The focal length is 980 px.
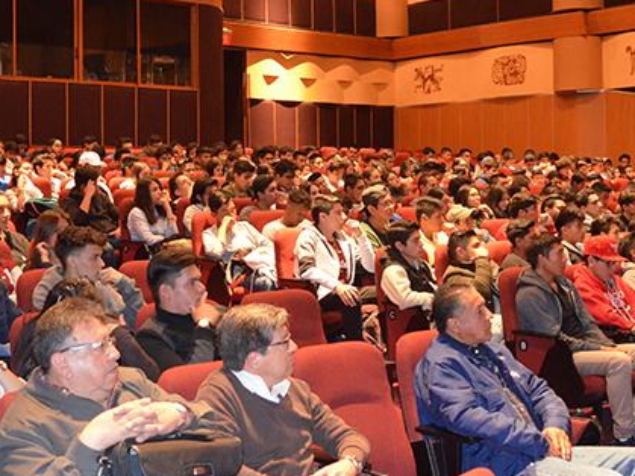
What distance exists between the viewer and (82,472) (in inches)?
84.6

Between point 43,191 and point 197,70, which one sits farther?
point 197,70

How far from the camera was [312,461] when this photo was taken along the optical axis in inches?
107

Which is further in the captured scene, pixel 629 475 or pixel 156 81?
pixel 156 81

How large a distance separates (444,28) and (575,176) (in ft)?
24.6

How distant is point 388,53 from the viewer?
18.5m

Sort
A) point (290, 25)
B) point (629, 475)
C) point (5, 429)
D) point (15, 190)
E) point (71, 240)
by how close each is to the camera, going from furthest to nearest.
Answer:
point (290, 25) > point (15, 190) > point (71, 240) > point (629, 475) > point (5, 429)

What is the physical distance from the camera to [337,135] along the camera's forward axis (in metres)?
17.9

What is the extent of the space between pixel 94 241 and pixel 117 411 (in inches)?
72.3

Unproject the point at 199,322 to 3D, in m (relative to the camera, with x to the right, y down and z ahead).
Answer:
(-0.43, 0.31, 3.55)

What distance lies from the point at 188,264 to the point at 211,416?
3.39 ft

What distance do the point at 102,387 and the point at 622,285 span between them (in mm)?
3831

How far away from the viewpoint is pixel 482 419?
3.07 metres

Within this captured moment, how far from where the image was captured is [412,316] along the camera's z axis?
5.15 m

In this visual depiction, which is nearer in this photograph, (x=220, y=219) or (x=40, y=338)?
(x=40, y=338)

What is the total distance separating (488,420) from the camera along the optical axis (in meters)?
3.07

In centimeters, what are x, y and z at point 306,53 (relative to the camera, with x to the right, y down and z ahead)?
(-19, -320, 1720)

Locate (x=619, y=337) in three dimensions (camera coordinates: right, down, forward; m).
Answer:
(1.53, 0.51, 5.08)

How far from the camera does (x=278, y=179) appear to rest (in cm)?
769

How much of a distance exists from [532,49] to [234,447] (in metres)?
15.2

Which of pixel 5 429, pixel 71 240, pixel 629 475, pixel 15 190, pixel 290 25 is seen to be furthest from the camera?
pixel 290 25

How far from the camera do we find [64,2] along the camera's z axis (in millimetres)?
12042

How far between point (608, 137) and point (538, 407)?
1336 cm
